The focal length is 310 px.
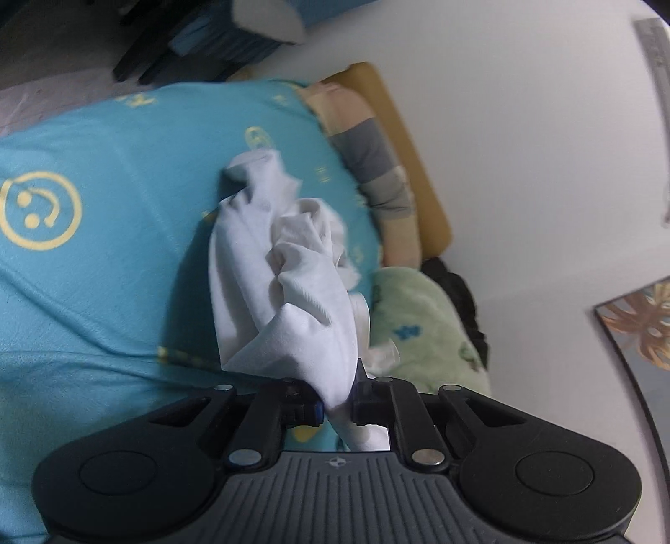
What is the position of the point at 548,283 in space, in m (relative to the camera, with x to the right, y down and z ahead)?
(1.023, -0.044, 1.299)

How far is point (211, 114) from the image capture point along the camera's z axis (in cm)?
36.7

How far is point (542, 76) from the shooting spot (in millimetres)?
873

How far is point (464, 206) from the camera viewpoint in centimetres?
123.6

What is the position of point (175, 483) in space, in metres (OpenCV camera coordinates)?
(-0.032, 0.037, 0.047)

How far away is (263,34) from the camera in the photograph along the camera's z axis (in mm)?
641

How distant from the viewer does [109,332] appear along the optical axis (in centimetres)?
18.9

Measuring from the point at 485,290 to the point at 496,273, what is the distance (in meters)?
0.103

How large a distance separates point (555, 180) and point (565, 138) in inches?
8.11

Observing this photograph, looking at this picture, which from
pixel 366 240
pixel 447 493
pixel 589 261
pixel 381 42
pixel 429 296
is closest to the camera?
pixel 447 493

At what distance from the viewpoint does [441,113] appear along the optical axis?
1.066 metres

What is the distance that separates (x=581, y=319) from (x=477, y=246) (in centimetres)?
58.8

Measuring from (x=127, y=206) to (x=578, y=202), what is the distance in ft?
5.273

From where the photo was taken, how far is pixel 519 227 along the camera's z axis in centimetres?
122.7

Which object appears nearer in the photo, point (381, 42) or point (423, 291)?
point (423, 291)

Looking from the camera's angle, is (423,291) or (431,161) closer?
(423,291)

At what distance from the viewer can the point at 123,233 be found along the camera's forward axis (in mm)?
218

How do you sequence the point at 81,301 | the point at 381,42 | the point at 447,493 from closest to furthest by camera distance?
the point at 447,493 < the point at 81,301 < the point at 381,42

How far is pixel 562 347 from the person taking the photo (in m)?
1.010

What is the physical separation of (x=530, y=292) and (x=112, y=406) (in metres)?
1.584

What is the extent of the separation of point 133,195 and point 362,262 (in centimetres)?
55.5

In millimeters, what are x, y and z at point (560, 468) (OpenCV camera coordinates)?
(47, 38, 47)

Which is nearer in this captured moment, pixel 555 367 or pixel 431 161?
pixel 555 367
